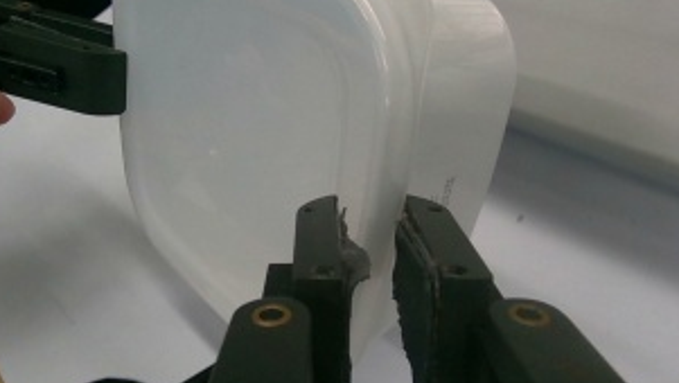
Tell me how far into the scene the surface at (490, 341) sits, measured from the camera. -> 6.8 centimeters
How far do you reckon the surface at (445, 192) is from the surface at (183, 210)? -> 9.6 centimeters
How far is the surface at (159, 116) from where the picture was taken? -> 17.4 centimeters
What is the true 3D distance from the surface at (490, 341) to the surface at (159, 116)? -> 14.4 centimeters
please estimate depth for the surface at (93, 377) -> 23.2 centimeters
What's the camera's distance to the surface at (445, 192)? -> 14.9 centimeters
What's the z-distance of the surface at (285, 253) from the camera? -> 14.8 centimeters
